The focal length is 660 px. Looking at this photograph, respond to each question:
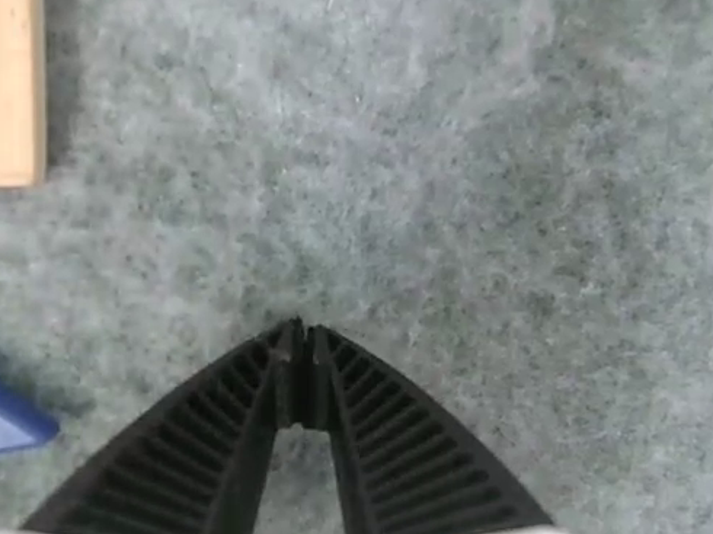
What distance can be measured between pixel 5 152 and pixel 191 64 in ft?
0.12

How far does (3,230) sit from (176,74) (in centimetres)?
4.4

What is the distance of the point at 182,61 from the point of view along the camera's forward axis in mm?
125

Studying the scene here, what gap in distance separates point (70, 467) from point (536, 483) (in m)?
0.10

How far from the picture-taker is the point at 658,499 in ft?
0.51

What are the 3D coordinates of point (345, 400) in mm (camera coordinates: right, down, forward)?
(-2, 22, 108)

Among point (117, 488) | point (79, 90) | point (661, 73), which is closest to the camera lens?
point (117, 488)

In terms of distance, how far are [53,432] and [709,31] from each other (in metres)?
0.16

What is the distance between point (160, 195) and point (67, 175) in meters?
0.02

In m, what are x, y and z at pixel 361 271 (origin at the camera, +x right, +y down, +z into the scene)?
(0.001, 0.001, 0.136)

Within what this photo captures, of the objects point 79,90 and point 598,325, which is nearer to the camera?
point 79,90

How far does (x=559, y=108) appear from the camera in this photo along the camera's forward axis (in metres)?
0.14

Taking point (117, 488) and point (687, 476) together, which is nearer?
point (117, 488)

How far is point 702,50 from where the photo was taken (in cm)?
14.6

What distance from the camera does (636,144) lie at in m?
0.15

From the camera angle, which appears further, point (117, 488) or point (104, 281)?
point (104, 281)

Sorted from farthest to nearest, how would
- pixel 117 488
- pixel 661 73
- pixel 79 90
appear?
pixel 661 73 → pixel 79 90 → pixel 117 488

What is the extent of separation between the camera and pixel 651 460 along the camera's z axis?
0.15 metres

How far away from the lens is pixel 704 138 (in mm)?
149

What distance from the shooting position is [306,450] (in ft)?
0.45

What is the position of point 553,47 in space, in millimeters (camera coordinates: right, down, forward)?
(42, -47, 140)

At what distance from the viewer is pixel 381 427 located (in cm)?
10.1

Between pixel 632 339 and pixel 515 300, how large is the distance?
0.094 ft
